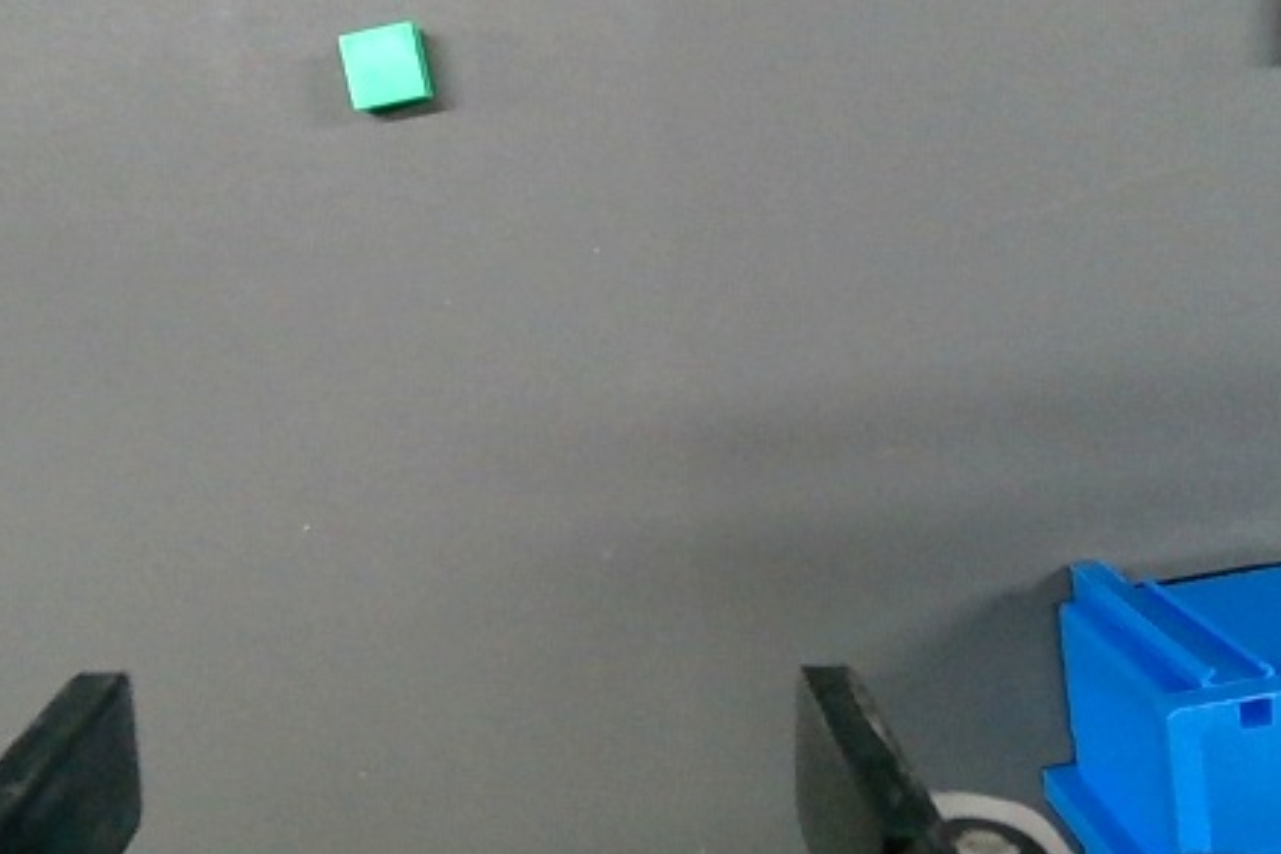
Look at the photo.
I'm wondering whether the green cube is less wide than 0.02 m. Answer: No.
